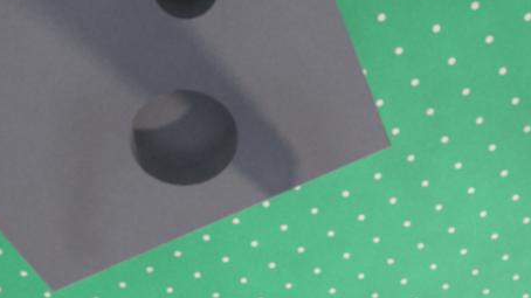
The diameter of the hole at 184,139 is 0.02 meters.
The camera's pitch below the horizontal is 60 degrees.
